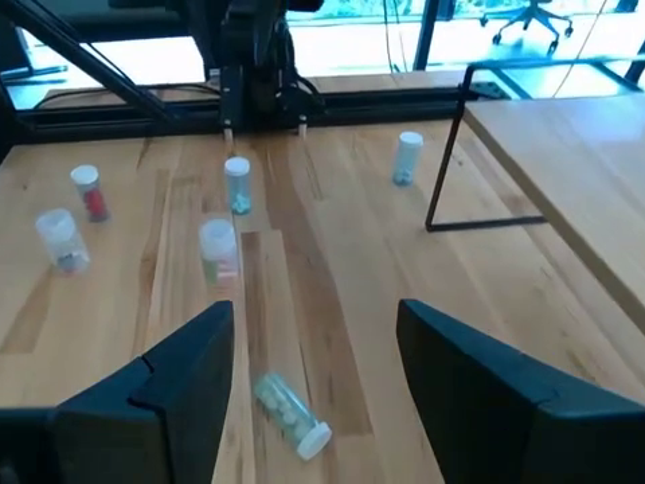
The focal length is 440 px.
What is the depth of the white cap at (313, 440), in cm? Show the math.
Physical span ≈ 2.8 cm
Opposite edges: (299, 455), (329, 426)
Apparent span = √((329 − 299)² + (455 − 426)²) = 42 px
Depth = focal length × physical span / apparent span = 440 × 2.8 / 42 = 29.3 cm
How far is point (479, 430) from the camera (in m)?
0.07
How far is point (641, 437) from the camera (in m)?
0.04
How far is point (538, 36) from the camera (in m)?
3.20
